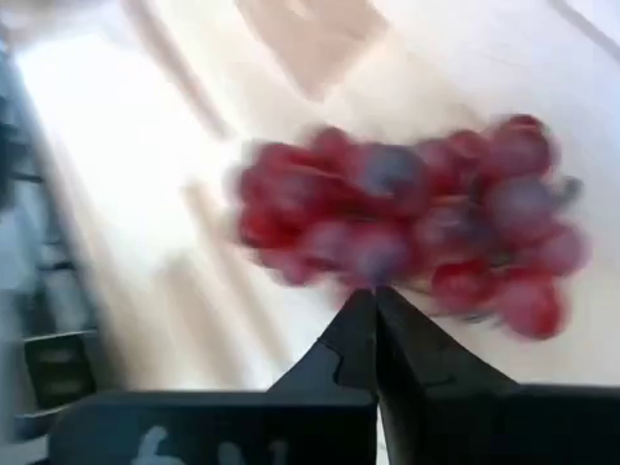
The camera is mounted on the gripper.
Find the distance between the spot at pixel (278, 364) and the camera. Roughly is fine. Use a full sentence. In camera coordinates, the spot at pixel (278, 364) has a depth of 0.18 meters.
i need the depth for the spot at pixel (193, 133)
Roughly is fine. Use a full sentence. Measured from the camera, the spot at pixel (193, 133) is 0.22 meters away.
What depth does the camera see the spot at pixel (525, 379) at? Roughly is fine. Use a full sentence. The scene depth at the spot at pixel (525, 379) is 0.13 meters.
Order the spot at pixel (512, 182) and the spot at pixel (277, 287) by distance to the camera: which is closest? Use a full sentence. Of the spot at pixel (512, 182) and the spot at pixel (277, 287), the one in front from the camera's view is the spot at pixel (512, 182).
Depth reading at the spot at pixel (91, 21)? Roughly is fine. Use a full sentence. The picture puts the spot at pixel (91, 21) at a depth of 0.27 meters.
Estimate, in the real 3D scene, the distance from the spot at pixel (525, 379) to the spot at pixel (277, 287). Roughly is fine. Use a full sentence. The spot at pixel (277, 287) lies at a distance from the spot at pixel (525, 379) of about 0.10 meters.
Could you estimate how far the spot at pixel (101, 238) is from the camera? Roughly is fine. Use a full sentence. Looking through the camera, the spot at pixel (101, 238) is about 0.25 meters away.
How far off is the spot at pixel (91, 21) from the spot at pixel (101, 238)? Roughly is fine. Use a full sentence. A straight line from the spot at pixel (101, 238) to the spot at pixel (91, 21) would be 0.14 meters long.
